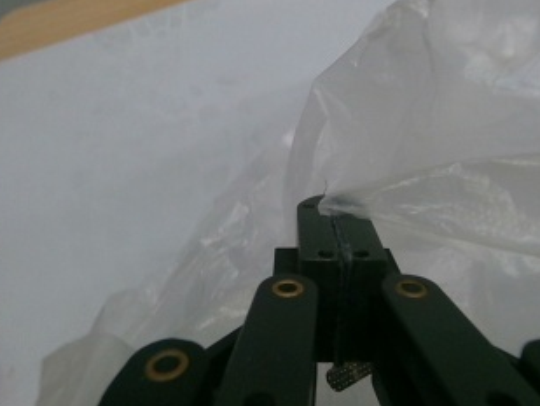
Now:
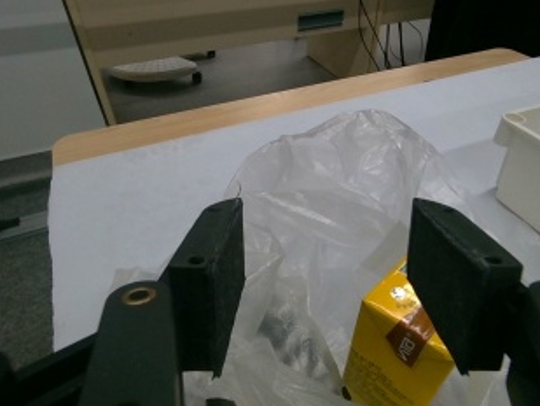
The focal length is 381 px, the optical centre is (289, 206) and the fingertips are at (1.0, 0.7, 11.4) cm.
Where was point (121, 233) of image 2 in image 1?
[99, 183]
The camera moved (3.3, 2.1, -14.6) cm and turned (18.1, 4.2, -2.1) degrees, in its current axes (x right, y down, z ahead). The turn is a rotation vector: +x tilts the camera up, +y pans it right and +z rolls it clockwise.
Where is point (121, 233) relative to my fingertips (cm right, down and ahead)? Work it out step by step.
In image 1: (99, 183)
Lens distortion: small
Corrected for the turn = (99, 183) rotated by (-18.1, -4.2, 2.1) degrees = (55, 299)
Disparity in x = 55 - 121 = -66 px
Pixels from centre = 55 - 289 = -234 px
Depth = (focal length × move right - pixels from centre × move ahead) / disparity = (381 × 3.3 - (-234) × (-14.6)) / (-66) = (1257.3 - 3416.4) / (-66) = -2159.1 / (-66) = 32.7 cm
Right of the camera = (x - centre x) × depth / focal length = (121 - 289) × 32.7 / 381 = -14.4 cm
Down from the camera = (y - centre y) × depth / focal length = (233 - 206) × 32.7 / 381 = 2.3 cm
Offset = (right, down, depth) - fingertips = (-14.4, 2.3, 32.7) - (1.0, 0.7, 11.4) = (-15.4, 1.6, 21.3) cm
Would closing now pinch that exact spot? no
